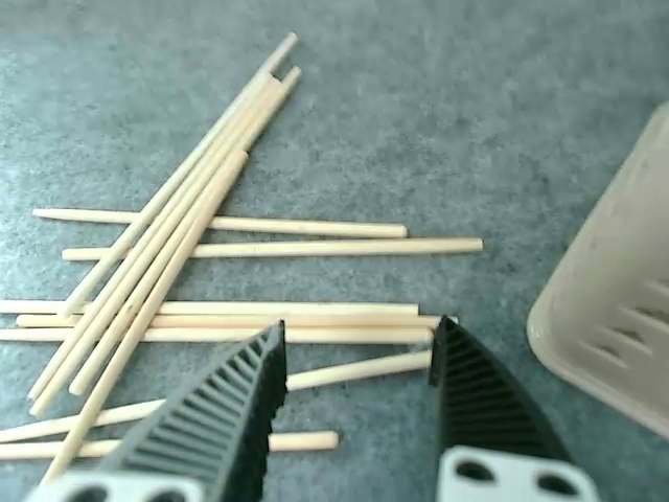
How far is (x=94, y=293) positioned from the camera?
209mm

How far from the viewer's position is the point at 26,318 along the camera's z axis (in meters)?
0.21

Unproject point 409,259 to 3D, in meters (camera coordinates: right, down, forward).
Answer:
(0.031, 0.003, 0.192)

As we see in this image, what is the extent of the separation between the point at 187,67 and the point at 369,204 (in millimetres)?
151

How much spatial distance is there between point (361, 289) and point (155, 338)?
0.09 meters

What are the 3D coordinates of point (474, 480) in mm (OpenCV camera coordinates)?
(22, 36, 75)

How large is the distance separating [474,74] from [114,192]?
190 millimetres

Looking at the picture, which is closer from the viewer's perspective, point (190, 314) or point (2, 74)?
point (190, 314)

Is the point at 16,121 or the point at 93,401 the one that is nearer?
the point at 93,401

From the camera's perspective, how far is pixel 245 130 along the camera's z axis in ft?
0.78

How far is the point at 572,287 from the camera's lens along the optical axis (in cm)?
14.2

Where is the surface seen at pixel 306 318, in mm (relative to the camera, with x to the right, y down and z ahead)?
(-10, 26, 183)

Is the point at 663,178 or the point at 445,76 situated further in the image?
the point at 445,76

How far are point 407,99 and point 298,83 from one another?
0.06m

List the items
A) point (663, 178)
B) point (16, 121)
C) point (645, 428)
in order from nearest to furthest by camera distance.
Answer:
point (663, 178), point (645, 428), point (16, 121)

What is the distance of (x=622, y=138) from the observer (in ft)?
0.67

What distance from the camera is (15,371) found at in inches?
7.88

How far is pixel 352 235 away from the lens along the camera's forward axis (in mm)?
201

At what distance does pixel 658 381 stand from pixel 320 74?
0.20 metres

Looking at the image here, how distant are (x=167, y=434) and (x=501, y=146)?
7.19 inches

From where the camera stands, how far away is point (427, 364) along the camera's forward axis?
0.17 metres

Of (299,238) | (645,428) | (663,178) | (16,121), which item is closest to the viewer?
(663,178)

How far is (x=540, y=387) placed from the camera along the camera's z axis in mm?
161
